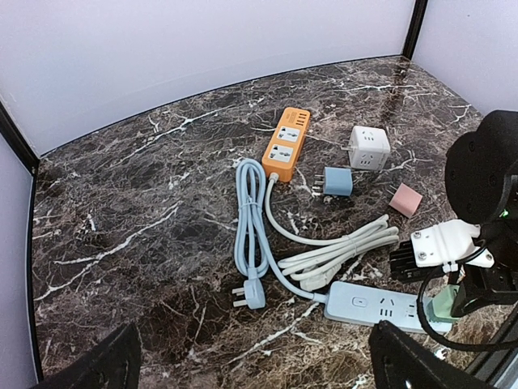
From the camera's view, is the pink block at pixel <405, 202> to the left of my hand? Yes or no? no
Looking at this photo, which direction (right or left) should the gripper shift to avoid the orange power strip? left
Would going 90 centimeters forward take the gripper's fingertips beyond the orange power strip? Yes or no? yes
